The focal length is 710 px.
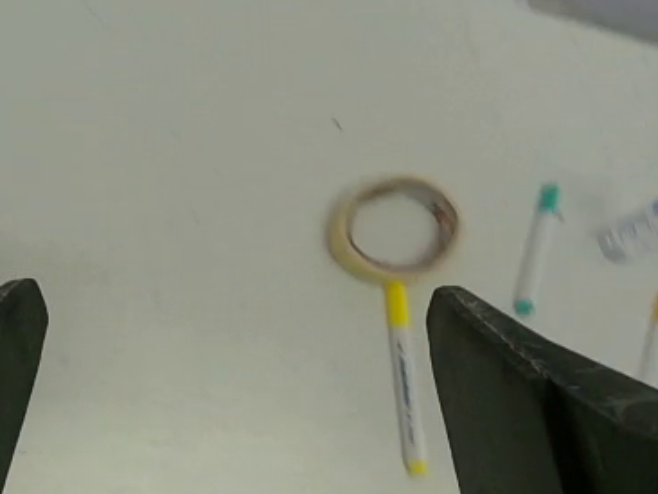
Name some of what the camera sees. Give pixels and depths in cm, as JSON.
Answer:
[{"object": "desk", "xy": [148, 52], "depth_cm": 47.1}]

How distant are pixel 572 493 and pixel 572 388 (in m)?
0.01

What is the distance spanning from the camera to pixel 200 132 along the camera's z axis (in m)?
0.47

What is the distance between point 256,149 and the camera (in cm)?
48.3

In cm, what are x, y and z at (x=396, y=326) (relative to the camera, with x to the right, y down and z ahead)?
(4.4, 5.2, 47.9)

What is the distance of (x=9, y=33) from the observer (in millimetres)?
428

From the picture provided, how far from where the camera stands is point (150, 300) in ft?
1.35

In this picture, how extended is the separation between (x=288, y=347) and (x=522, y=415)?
34.8cm

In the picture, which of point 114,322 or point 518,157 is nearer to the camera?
point 114,322

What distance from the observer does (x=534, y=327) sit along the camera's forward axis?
0.54 metres

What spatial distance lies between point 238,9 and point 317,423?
0.997 feet

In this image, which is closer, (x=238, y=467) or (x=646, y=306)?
(x=238, y=467)

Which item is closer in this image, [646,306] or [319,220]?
[319,220]

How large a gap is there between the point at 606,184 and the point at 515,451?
22.81 inches

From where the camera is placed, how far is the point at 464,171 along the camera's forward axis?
565mm

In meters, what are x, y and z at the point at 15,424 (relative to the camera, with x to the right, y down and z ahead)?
(-0.061, 0.035, 0.132)

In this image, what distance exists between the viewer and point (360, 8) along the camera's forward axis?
22.81 inches

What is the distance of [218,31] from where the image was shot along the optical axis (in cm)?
50.5
